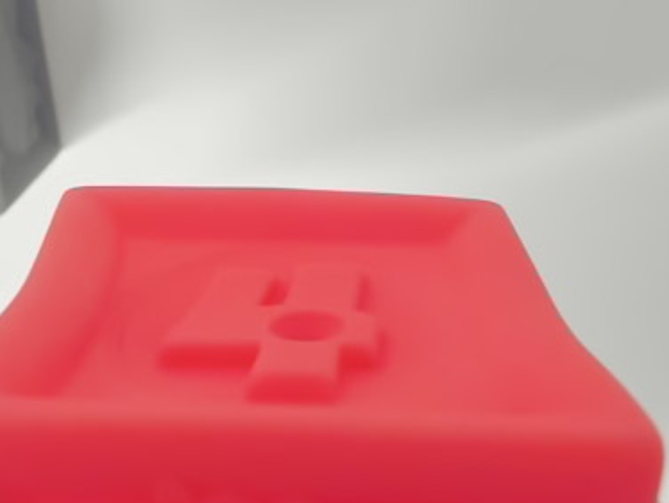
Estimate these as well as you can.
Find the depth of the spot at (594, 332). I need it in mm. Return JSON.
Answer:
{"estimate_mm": 264}
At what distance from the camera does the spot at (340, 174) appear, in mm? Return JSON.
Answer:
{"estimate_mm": 245}
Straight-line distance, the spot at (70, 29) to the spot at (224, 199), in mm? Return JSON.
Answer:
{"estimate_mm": 147}
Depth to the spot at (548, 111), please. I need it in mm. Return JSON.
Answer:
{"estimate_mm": 241}
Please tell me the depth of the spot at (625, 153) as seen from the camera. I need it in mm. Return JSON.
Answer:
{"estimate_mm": 246}
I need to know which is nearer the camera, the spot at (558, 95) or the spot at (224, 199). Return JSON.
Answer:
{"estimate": "spot at (224, 199)"}
